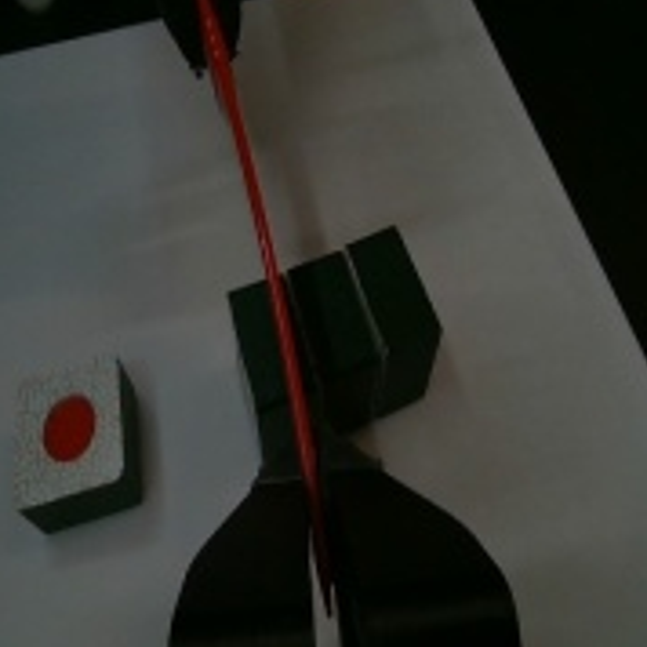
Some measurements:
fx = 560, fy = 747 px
nearer the camera? the dark green sushi roll located at (343, 325) or the surface at (539, 354)
Answer in a sentence.
=> The dark green sushi roll located at (343, 325) is closer.
Compute the depth of the surface at (503, 456) in camera coordinates. No need to be exact. Tell me briefly.
=> 20 cm or so.
Is the surface at (67, 547) less than 8 cm from the camera?
=> No
